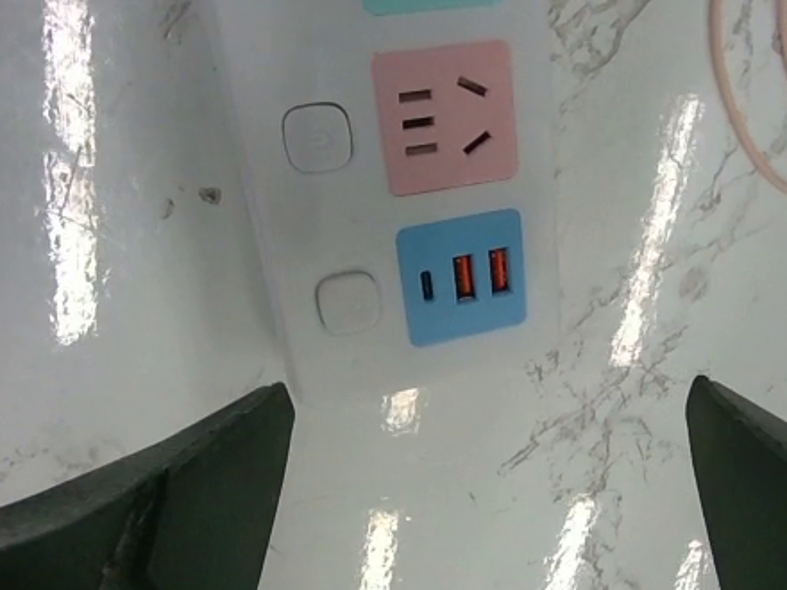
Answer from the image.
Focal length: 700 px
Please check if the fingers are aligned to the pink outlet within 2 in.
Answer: yep
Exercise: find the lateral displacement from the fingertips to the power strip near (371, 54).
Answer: left: 1.0 in
